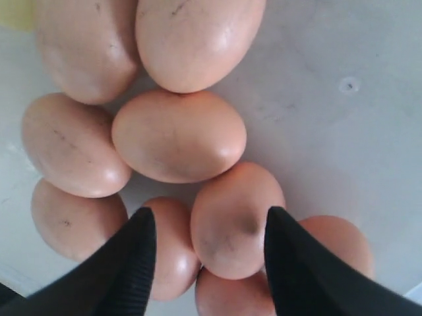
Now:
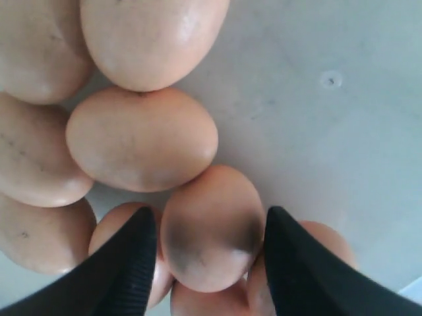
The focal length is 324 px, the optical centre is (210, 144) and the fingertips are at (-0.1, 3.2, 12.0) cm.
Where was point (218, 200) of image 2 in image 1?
[243, 194]
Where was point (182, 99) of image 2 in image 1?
[215, 101]
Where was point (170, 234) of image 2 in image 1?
[199, 223]
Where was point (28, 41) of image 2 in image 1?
[88, 48]
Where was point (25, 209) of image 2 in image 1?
[68, 198]
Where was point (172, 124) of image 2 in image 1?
[207, 122]
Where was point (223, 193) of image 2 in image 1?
[249, 187]
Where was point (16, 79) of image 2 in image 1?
[73, 81]
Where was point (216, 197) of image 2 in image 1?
[242, 190]
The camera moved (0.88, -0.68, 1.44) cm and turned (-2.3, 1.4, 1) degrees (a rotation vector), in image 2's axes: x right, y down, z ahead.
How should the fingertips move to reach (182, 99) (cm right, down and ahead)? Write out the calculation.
In image 1: (215, 101)
Lens distortion: small
With the camera's turn undone = (215, 101) rotated by (2.3, -1.4, -1) degrees = (206, 88)
Shift in x = 206 - 182 = 24 px
Pixels from centre = 206 - 210 = -4 px
Depth = (focal length * move right - pixels from centre * move ahead) / shift = (324 * 0.88 - (-4) * 1.44) / 24 = (285.12 - (-5.76)) / 24 = 290.88 / 24 = 12.1 cm
Right of the camera = (x - centre x) * depth / focal length = (182 - 210) * 12.1 / 324 = -1.0 cm
Down from the camera = (y - centre y) * depth / focal length = (99 - 144) * 12.1 / 324 = -1.7 cm
From the fingertips = (right, down, depth) - fingertips = (-1.0, -1.7, 12.1) - (-0.1, 3.2, 12.0) = (-0.9, -4.9, 0.1) cm
Between the fingers? no
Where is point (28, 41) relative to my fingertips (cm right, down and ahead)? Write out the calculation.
In image 1: (88, 48)
Lens distortion: small
With the camera's turn undone = (88, 48) rotated by (2.3, -1.4, -1) degrees = (75, 35)
Shift in x = 75 - 28 = 47 px
Pixels from centre = 75 - 210 = -135 px
Depth = (focal length * move right - pixels from centre * move ahead) / shift = (324 * 0.88 - (-135) * 1.44) / 47 = (285.12 - (-194.4)) / 47 = 479.52 / 47 = 10.2 cm
Right of the camera = (x - centre x) * depth / focal length = (28 - 210) * 10.2 / 324 = -5.7 cm
Down from the camera = (y - centre y) * depth / focal length = (41 - 144) * 10.2 / 324 = -3.2 cm
From the fingertips = (right, down, depth) - fingertips = (-5.7, -3.2, 10.2) - (-0.1, 3.2, 12.0) = (-5.6, -6.4, -1.8) cm
Between the fingers? no
